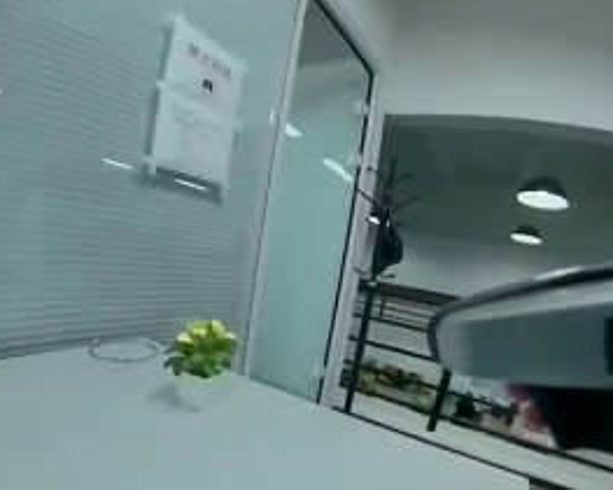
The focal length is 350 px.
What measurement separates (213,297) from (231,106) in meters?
0.642

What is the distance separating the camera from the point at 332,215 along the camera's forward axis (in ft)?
6.705

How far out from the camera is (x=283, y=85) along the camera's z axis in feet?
4.619

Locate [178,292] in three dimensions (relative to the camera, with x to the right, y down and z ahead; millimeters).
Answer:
(-397, 136, 1046)

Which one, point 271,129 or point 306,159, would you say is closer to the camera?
point 271,129

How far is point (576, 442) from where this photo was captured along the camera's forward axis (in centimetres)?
12.5

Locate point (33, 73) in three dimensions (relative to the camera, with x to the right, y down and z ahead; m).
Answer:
(-0.558, -0.409, 0.641)

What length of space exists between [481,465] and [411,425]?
5.876 ft

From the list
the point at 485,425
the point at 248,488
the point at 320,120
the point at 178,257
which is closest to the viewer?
the point at 248,488

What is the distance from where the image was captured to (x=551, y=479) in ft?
5.161

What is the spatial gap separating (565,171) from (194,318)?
15.171ft

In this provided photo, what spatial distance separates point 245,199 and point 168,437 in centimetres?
96.5

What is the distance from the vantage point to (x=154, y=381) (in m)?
0.612

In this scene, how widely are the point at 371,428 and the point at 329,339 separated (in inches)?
64.14

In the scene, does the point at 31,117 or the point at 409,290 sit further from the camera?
the point at 409,290

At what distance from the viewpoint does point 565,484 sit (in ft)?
5.016

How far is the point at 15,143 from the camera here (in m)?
0.621

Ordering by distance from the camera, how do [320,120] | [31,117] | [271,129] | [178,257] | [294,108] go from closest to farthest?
1. [31,117]
2. [178,257]
3. [271,129]
4. [294,108]
5. [320,120]

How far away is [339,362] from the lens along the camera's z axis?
218.7 cm

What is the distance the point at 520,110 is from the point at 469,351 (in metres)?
2.311

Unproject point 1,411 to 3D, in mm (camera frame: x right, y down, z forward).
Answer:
(-462, 220, 373)

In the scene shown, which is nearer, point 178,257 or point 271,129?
point 178,257

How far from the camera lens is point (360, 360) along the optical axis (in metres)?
2.092
